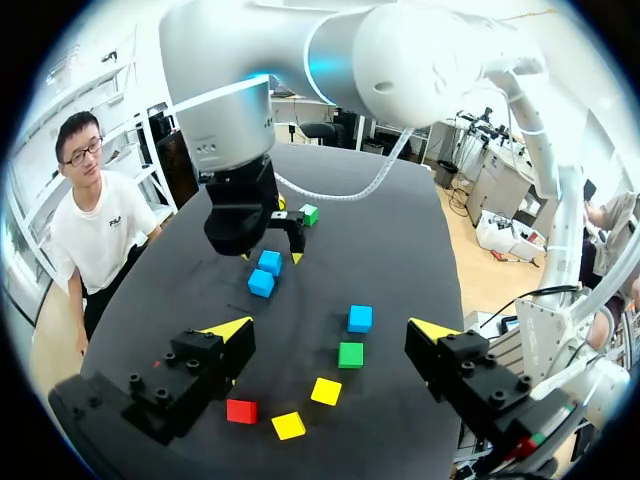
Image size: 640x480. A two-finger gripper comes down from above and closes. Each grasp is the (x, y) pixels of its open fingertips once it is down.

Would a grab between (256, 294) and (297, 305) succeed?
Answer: No

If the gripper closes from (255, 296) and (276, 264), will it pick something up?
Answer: No

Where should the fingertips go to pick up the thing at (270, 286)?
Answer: [[244, 280], [283, 289]]

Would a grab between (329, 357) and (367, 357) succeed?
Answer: Yes

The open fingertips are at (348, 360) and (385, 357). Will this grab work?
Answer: No

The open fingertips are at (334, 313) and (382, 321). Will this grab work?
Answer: Yes

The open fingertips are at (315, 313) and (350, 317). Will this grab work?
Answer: No

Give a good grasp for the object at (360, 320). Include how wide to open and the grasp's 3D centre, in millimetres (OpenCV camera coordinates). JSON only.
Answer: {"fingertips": [[340, 319], [375, 323]], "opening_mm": 52, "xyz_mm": [42, 114, 293]}

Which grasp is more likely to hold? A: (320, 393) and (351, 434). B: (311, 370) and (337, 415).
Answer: B

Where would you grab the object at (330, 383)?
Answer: [[306, 386], [344, 397]]

